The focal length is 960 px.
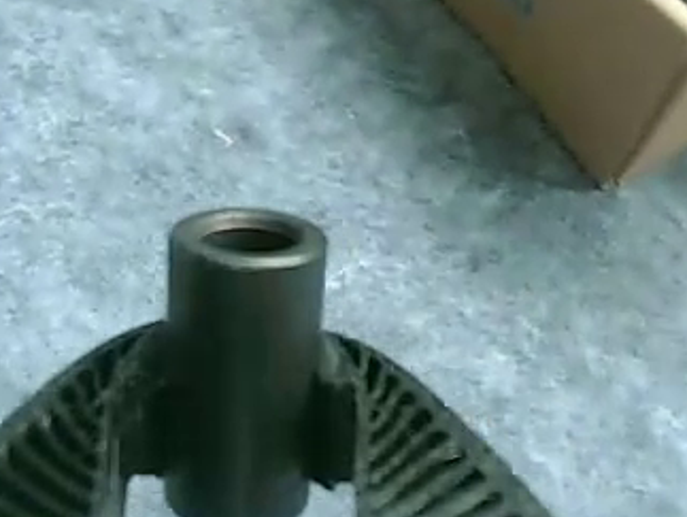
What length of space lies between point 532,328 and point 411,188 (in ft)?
0.13

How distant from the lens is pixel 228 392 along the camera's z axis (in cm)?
11.1

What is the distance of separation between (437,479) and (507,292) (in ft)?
0.34

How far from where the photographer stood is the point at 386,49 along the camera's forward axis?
225mm

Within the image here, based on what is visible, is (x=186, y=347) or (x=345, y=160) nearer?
(x=186, y=347)

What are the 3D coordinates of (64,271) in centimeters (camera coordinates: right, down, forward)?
(-5.6, 0.3, 19.1)

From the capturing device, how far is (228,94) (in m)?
0.21

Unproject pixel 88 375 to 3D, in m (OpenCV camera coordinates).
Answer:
(-0.030, 0.013, 0.112)

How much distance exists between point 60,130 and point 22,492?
0.418ft

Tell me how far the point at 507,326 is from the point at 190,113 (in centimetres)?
8.2

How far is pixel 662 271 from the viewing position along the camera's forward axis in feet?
0.67

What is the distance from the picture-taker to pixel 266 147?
20.9cm

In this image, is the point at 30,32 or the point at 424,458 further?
the point at 30,32

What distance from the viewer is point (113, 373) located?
113mm

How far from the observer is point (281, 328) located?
4.30 inches

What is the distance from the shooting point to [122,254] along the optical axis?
7.64 inches

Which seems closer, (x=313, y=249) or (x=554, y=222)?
(x=313, y=249)

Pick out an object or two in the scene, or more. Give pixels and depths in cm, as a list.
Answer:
- black sleeve [243,296]: 10.7 cm
